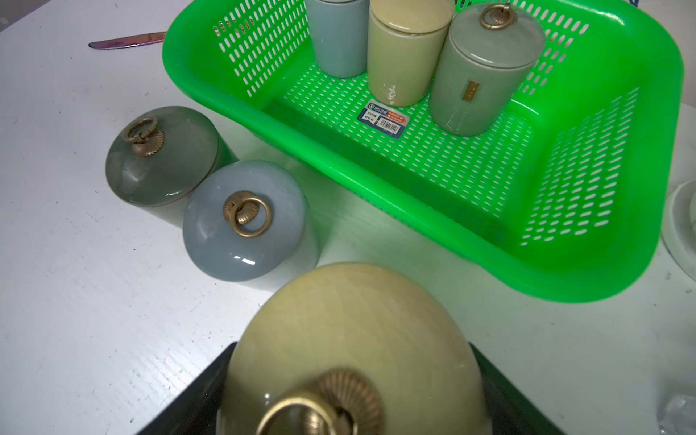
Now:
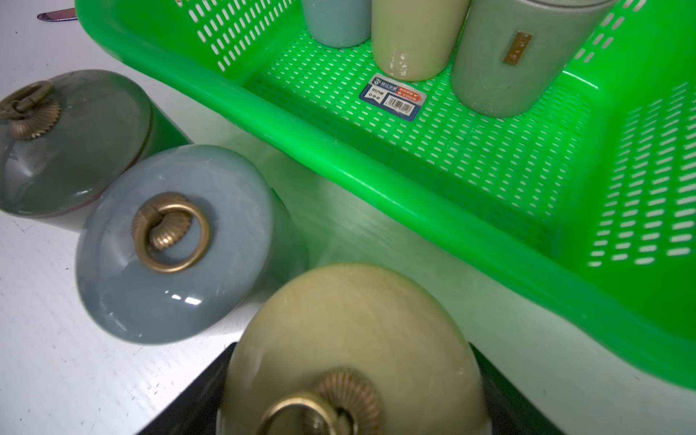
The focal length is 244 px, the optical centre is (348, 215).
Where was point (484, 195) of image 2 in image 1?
[451, 195]
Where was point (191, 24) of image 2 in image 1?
[231, 64]
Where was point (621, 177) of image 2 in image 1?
[546, 182]
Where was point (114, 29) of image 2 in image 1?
[193, 80]
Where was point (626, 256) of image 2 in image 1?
[541, 236]
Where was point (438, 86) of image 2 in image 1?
[419, 110]
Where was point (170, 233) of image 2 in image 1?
[247, 215]
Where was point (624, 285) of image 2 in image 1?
[535, 255]
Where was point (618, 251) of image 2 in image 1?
[537, 233]
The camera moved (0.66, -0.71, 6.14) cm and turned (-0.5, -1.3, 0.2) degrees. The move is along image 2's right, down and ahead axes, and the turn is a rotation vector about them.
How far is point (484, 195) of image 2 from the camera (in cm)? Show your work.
Same point in image 1: (451, 195)
Lens distortion: small
Without the rotation = (451, 195) rotated by (0.5, 1.3, -0.2) degrees = (458, 192)
Disparity in x = 458 - 484 = -26 px
Pixels from centre = 458 - 348 = 110 px
Depth = (focal length · move right - pixels from centre · move ahead) / disparity = (244 · 0.66 - 110 · 6.14) / (-26) = (161.04 - 675.4) / (-26) = -514.36 / (-26) = 19.8 cm
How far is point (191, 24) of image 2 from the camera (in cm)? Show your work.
Same point in image 1: (231, 64)
Lens distortion: small, but non-square pixels can throw off triangulation
Estimated depth ≈ 18.9 cm
